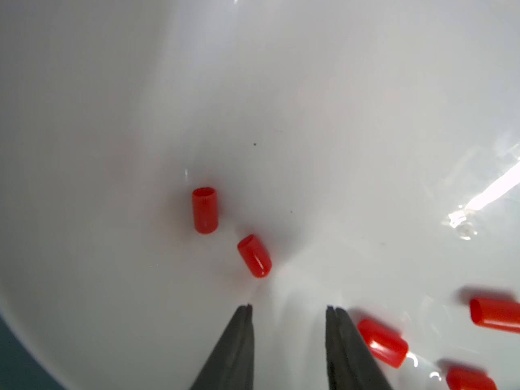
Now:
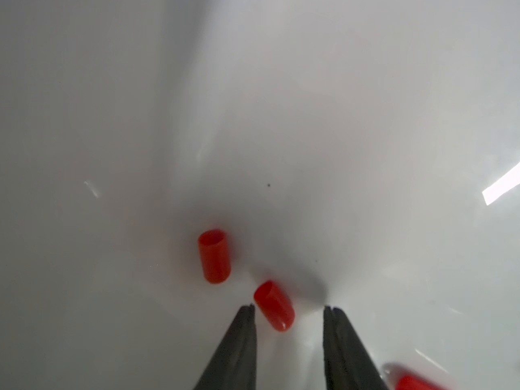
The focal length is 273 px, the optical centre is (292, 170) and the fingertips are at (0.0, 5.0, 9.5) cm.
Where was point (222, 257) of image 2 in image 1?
[211, 208]
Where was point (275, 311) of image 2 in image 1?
[255, 260]
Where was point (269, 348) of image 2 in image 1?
[249, 296]
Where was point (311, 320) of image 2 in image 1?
[285, 271]
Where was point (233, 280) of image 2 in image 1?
[220, 231]
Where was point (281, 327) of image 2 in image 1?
[259, 274]
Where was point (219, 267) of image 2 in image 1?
[208, 217]
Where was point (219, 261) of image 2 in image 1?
[209, 211]
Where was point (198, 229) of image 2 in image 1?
[190, 187]
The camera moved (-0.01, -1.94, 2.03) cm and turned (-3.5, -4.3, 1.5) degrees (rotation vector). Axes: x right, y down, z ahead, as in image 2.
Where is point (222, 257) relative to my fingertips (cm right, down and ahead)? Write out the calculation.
Match in image 1: (211, 208)
Lens distortion: small
With the camera's turn undone = (211, 208) rotated by (3.5, 4.3, -1.5) degrees = (234, 192)
Parallax in y = 192 - 257 = -65 px
Pixels from centre = 192 - 170 = 22 px
Depth = (focal length * move down - pixels from centre * move ahead) / parallax = (273 * (-1.94) - 22 * 2.03) / (-65) = (-529.62 - 44.66) / (-65) = -574.28 / (-65) = 8.8 cm
Right of the camera: about -2.3 cm
Down from the camera: about 2.6 cm
From the fingertips = (right, down, depth) - fingertips = (-2.3, 2.6, 8.8) - (0.0, 5.0, 9.5) = (-2.3, -2.4, -0.7) cm
Between the fingers? no
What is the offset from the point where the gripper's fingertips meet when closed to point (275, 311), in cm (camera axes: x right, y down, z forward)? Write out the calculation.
Match in image 1: (255, 260)
Lens distortion: small
With the camera's turn undone = (255, 260) rotated by (3.5, 4.3, -1.5) degrees = (278, 242)
Parallax in y = 242 - 311 = -69 px
Pixels from centre = 242 - 170 = 72 px
Depth = (focal length * move down - pixels from centre * move ahead) / parallax = (273 * (-1.94) - 72 * 2.03) / (-69) = (-529.62 - 146.16) / (-69) = -675.78 / (-69) = 9.8 cm
Right of the camera: about -0.6 cm
Down from the camera: about 4.7 cm
From the fingertips = (right, down, depth) - fingertips = (-0.6, 4.7, 9.8) - (0.0, 5.0, 9.5) = (-0.6, -0.3, 0.3) cm
Between the fingers? yes
